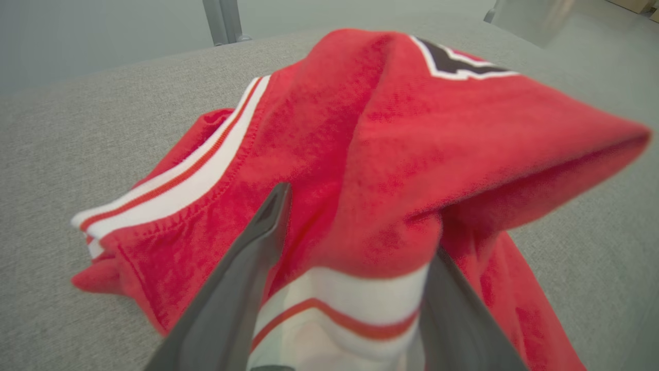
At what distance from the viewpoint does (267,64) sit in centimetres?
24.9
